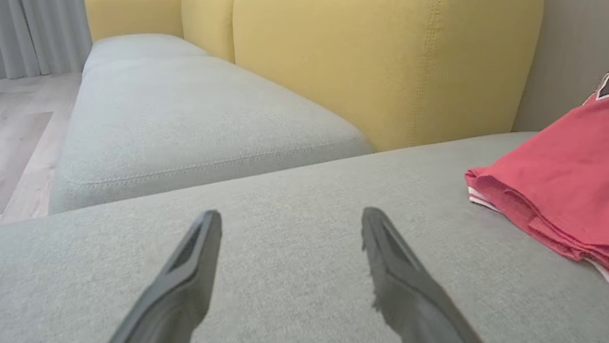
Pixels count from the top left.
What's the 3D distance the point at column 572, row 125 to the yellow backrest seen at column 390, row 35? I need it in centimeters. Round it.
40 cm
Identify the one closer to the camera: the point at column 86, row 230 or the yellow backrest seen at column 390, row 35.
the point at column 86, row 230
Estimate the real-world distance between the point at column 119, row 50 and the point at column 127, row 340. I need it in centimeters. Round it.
193 cm
